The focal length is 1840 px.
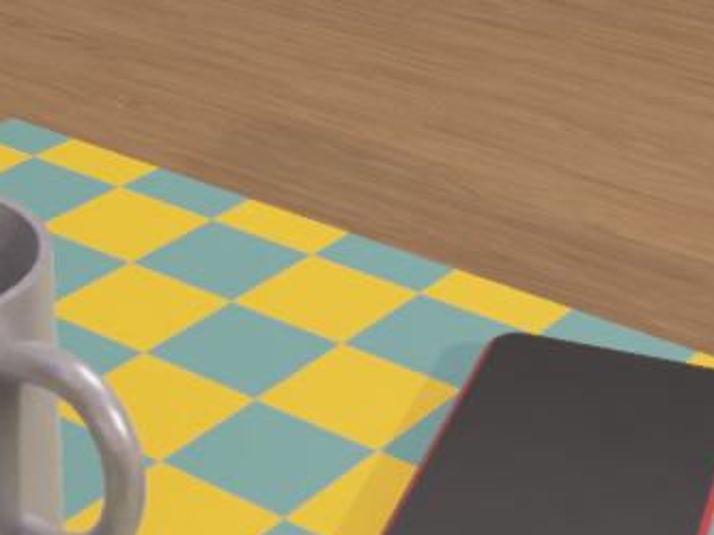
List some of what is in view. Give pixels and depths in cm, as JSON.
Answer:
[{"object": "phone", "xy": [553, 525], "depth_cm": 48.4}]

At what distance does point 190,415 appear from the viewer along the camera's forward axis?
0.538 metres

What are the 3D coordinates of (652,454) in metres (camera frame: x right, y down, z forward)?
(0.081, 0.052, 0.517)

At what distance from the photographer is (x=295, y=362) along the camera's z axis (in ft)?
1.867

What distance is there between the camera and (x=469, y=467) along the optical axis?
0.506 meters

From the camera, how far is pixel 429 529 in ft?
1.571

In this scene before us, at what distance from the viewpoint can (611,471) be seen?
1.666 ft

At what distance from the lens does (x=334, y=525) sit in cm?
49.2

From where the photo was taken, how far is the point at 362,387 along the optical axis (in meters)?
0.557

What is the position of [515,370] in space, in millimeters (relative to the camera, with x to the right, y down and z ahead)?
(46, 31, 554)

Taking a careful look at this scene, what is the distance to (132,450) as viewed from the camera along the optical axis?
0.412 meters
